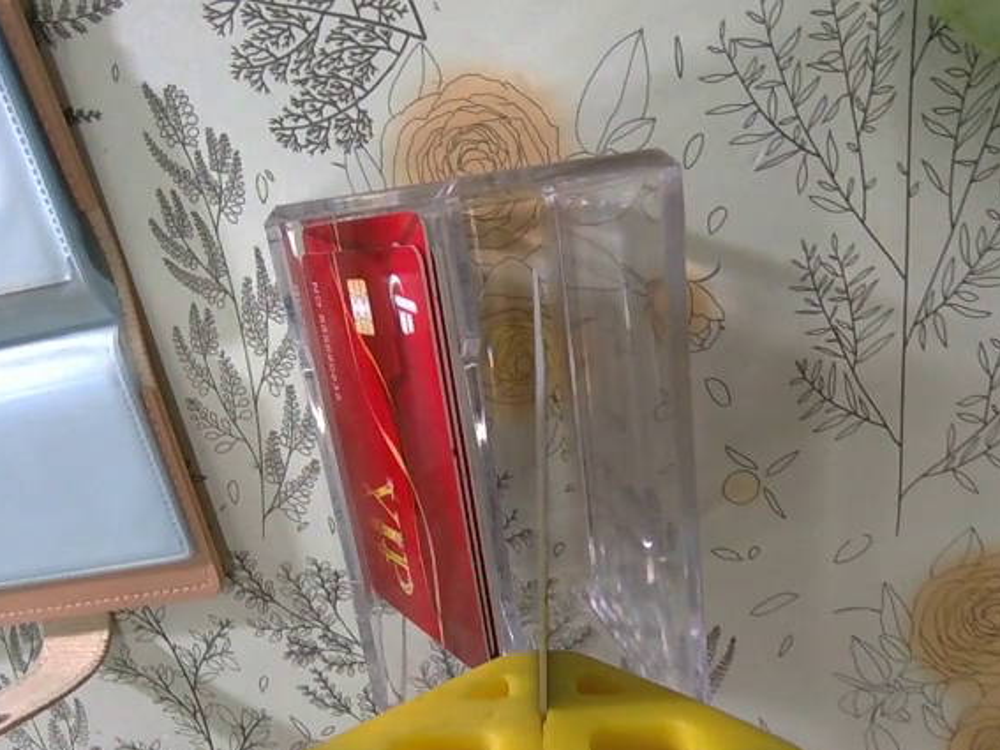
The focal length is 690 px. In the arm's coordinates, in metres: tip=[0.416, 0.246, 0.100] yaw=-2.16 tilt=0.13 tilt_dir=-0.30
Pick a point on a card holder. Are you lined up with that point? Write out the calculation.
Card holder: at (87, 525)
Where the gripper would land: (547, 474)
Error right in the picture ≈ -0.119 m
Error up in the picture ≈ -0.015 m
Picture right, in the arm's axes = (cos(yaw), sin(yaw)) = (cos(-2.16), sin(-2.16)) = (-0.556, -0.831)
Picture up, in the arm's axes = (-sin(yaw), cos(yaw)) = (0.831, -0.556)
Move = error right × picture right + error up × picture up = -0.119 × (-0.556, -0.831) + (-0.015) × (0.831, -0.556) = (0.054, 0.107) m
Goal = tip + move = (0.416, 0.246) + (0.054, 0.107) = (0.470, 0.353) m
Distance to move = √(0.054² + 0.107²) = 0.120 m
Lined up (within 0.02 m)? 0.120 ≥ 0.02, so no
